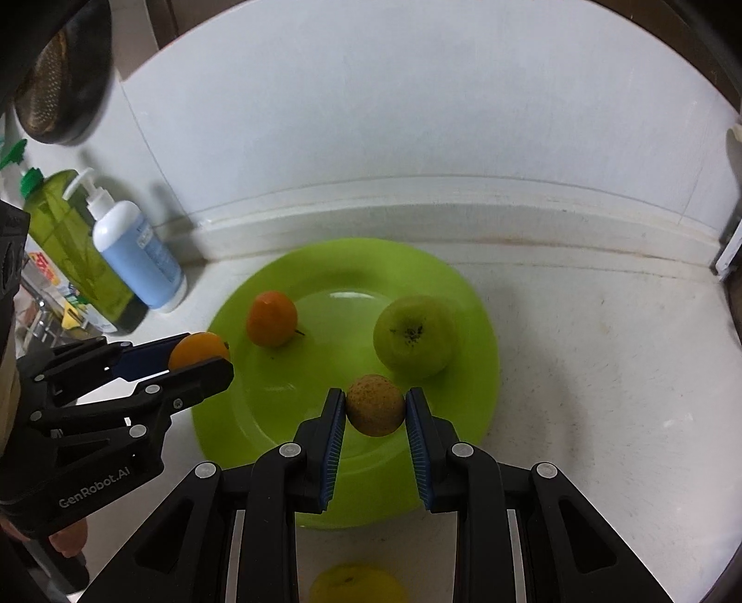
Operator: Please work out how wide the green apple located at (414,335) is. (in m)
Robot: The real-world width of the green apple located at (414,335) is close to 0.048 m.
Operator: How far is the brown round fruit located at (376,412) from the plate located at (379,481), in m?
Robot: Taking depth into account, the brown round fruit located at (376,412) and the plate located at (379,481) are 0.061 m apart.
